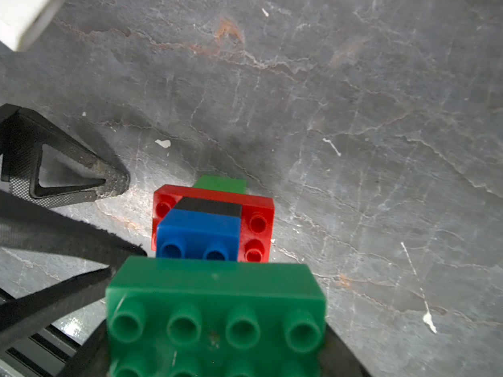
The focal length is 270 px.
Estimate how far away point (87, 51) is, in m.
0.194
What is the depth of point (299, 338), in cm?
7.6
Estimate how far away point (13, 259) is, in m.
0.237
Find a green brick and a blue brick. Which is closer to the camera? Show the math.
Green brick: pixel (213, 325), depth ~ 7.8 cm
Blue brick: pixel (192, 234), depth ~ 10.3 cm
Comparison: 7.8 < 10.3
Closer: green brick
